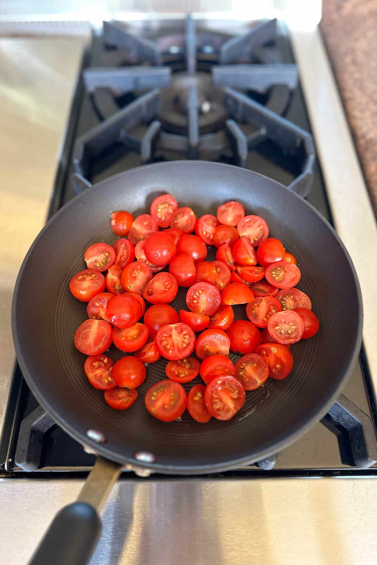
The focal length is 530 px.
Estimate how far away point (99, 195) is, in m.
0.508
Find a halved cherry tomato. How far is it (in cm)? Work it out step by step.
Position in the image: (166, 400)
Edges: (148, 411), (184, 389)
Size in the image = √((184 − 148)² + (411 − 389)²) = 42 px
True size ≈ 3.3 cm
Distance from the camera = focal length × true size ÷ size in the image = 530 × 3.3 ÷ 42 = 41.6 cm
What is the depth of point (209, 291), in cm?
46.7
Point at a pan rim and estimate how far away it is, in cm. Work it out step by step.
Position in the image: (189, 468)
Edges: (17, 352), (359, 347)
Size in the image = √((359 − 17)² + (352 − 347)²) = 342 px
True size ≈ 23.5 cm
Distance from the camera = focal length × true size ÷ size in the image = 530 × 23.5 ÷ 342 = 36.4 cm
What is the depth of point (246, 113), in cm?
58.0
